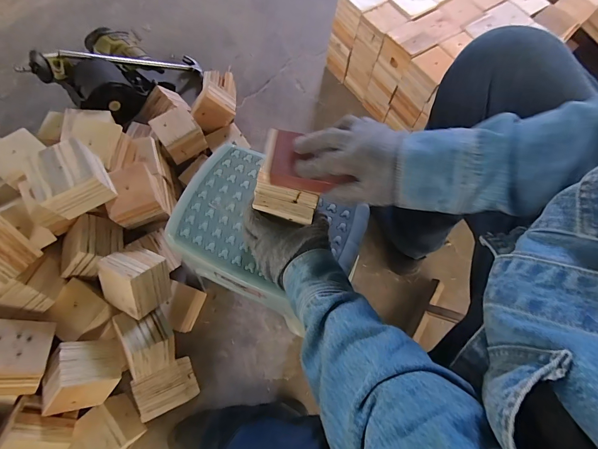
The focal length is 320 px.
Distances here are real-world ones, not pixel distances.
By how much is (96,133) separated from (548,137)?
73.0 centimetres

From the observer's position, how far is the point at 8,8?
3.559 feet

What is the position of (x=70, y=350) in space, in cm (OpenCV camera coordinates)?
(-40.7, 22.4, 57.2)

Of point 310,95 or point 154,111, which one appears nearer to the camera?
point 154,111

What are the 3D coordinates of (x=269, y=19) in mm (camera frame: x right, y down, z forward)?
(-108, -757, 1190)

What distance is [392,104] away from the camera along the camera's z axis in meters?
0.910

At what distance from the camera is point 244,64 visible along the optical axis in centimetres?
108.3

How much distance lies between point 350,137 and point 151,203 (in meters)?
0.416

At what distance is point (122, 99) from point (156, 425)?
31.07 inches

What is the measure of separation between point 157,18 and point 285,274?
3.804ft

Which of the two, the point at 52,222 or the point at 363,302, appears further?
the point at 52,222

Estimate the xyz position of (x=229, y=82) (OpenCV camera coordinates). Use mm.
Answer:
(-199, -410, 930)

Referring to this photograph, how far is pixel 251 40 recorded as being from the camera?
3.729ft

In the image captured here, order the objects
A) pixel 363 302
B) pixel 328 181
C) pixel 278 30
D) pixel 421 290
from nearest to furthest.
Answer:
pixel 363 302
pixel 328 181
pixel 421 290
pixel 278 30

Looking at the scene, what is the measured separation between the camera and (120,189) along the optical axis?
0.621m

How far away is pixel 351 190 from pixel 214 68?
874 mm

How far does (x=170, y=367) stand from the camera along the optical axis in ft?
2.164

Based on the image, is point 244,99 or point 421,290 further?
point 244,99

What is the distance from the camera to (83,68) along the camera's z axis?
2.574 ft

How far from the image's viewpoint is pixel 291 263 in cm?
41.7

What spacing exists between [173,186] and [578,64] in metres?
0.806

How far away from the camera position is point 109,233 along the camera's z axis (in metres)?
0.666

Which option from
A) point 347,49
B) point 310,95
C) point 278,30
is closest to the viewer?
point 347,49
